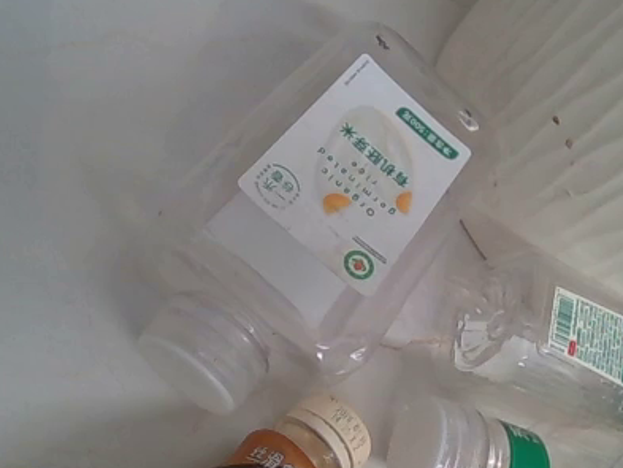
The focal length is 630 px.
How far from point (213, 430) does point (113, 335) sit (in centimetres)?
4.9

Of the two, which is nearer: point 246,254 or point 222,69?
point 246,254

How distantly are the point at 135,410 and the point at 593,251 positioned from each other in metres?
0.20

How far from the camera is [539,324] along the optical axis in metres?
0.23

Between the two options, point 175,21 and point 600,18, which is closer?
point 600,18

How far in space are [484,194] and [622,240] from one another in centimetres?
7.0

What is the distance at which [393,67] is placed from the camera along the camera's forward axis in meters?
0.26

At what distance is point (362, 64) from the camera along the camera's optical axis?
0.813 ft

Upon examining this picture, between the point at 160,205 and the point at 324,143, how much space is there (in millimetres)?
71

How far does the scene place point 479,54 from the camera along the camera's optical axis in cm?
30.3

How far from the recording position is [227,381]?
7.48 inches

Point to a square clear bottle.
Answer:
(319, 192)

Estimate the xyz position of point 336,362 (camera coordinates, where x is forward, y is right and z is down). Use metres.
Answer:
(0.200, 0.008, 0.042)

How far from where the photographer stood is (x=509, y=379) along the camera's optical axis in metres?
0.23

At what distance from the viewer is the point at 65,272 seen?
0.23 m

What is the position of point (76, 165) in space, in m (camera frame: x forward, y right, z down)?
(0.243, -0.089, -0.025)

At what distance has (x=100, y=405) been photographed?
21.4 centimetres

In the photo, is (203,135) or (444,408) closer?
(444,408)
